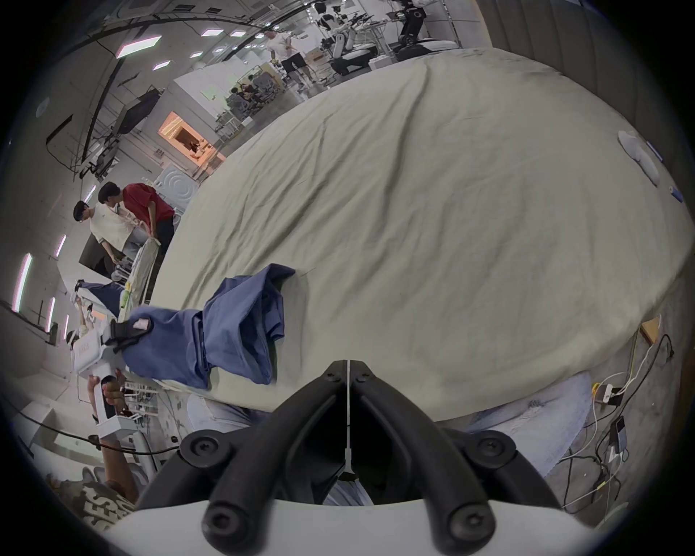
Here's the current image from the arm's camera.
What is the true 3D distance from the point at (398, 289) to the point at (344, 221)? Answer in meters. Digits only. 0.123
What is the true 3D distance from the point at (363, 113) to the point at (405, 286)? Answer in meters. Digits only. 0.451
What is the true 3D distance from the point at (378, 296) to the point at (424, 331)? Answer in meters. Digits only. 0.058
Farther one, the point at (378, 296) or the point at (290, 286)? point at (290, 286)
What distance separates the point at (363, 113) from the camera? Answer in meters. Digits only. 0.392
